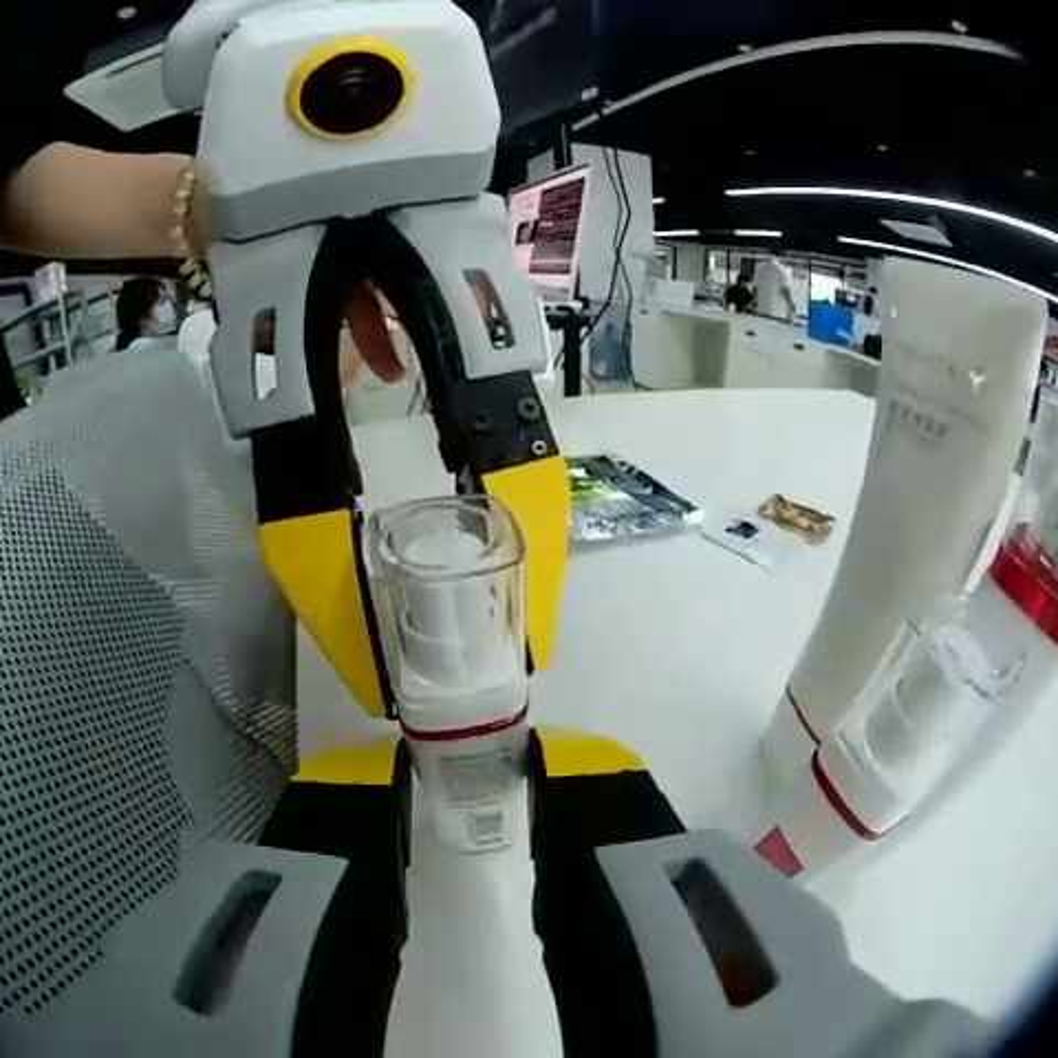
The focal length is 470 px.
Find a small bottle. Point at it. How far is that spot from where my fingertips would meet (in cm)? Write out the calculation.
Where the fingertips would meet: at (507, 722), depth ~ 12.8 cm
Small bottle: at (444, 556), depth ~ 8.2 cm
Forward = object depth - fingertip depth = 8.2 - 12.8 = -4.6 cm
Right of the fingertips ~ -1.6 cm
Down from the fingertips ~ -5.1 cm
Total distance = sqrt(forward**2 + right**2 + down**2) = sqrt((-4.6)**2 + (-1.6)**2 + (-5.1)**2) = 7.1 cm
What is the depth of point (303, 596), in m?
0.093
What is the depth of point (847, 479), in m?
0.376
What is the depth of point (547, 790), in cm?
8.2
